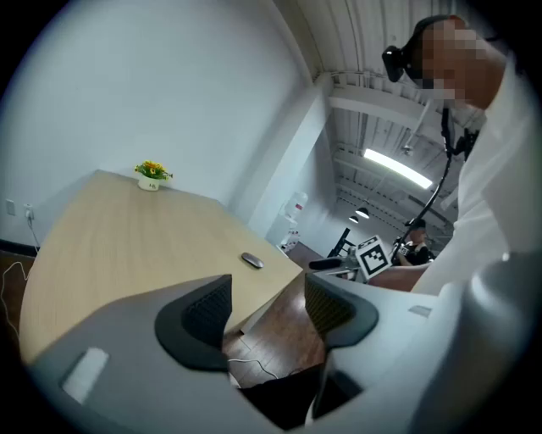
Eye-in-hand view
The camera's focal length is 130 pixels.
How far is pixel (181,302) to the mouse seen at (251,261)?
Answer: About 0.51 metres.
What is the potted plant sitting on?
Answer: A light wooden table
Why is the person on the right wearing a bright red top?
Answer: The top that person is wearing is white, not red.
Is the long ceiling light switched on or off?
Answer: Switched on
